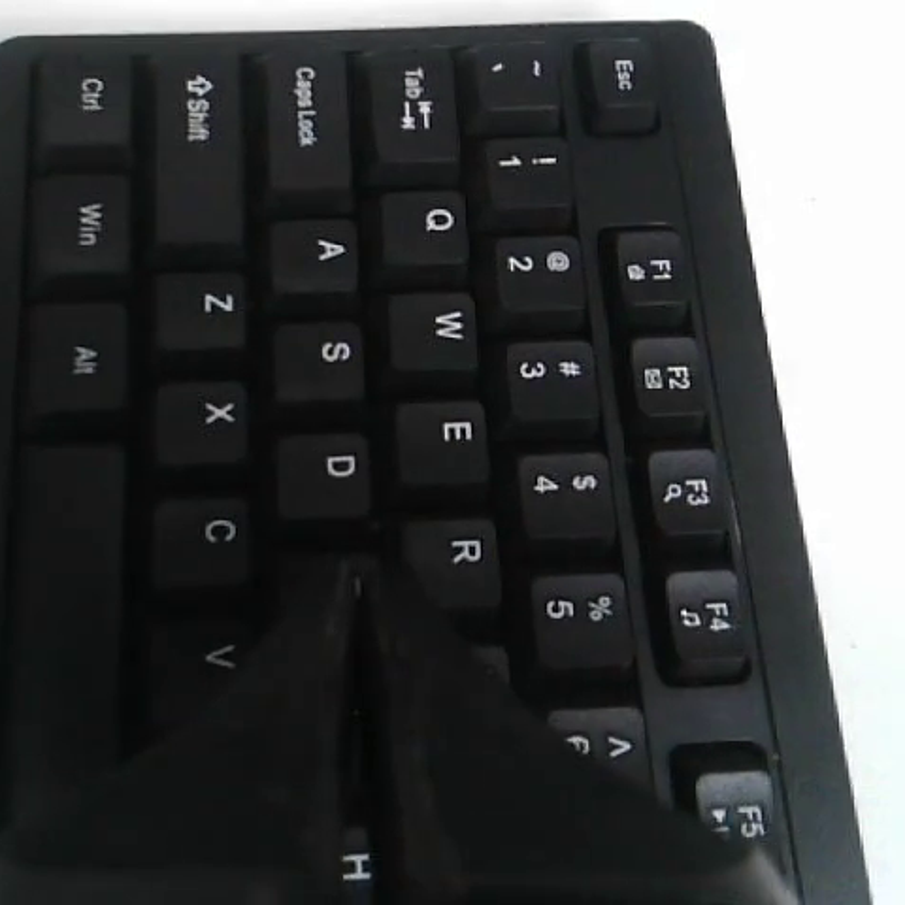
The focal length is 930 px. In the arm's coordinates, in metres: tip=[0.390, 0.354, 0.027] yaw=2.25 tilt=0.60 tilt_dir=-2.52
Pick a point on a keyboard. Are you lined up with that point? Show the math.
Keyboard: at (400, 296)
Spot straight below the gripper: (350, 670)
Error right in the image ≈ 0.008 m
Error up in the image ≈ 0.059 m
Image right, in the arm's axes = (cos(yaw), sin(yaw)) = (cos(2.25), sin(2.25)) = (-0.628, 0.778)
Image up, in the arm's axes = (-sin(yaw), cos(yaw)) = (-0.778, -0.628)
Move = error right × image right + error up × image up = 0.008 × (-0.628, 0.778) + 0.059 × (-0.778, -0.628) = (-0.051, -0.031) m
Goal = tip + move = (0.390, 0.354) + (-0.051, -0.031) = (0.339, 0.323) m
Distance to move = √((-0.051)² + (-0.031)²) = 0.060 m
Lined up (within 0.02 m)? 0.060 ≥ 0.02, so no
